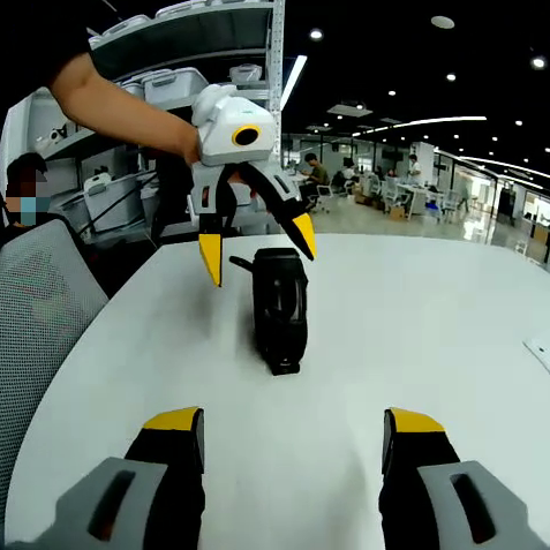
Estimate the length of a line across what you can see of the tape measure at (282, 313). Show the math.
True size ≈ 11.3 cm
Edges: (263, 248), (299, 371)
Apparent size = √((299 − 263)² + (371 − 248)²) = 128 px
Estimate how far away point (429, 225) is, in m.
3.89
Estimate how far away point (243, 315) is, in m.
0.28
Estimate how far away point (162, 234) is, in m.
1.01
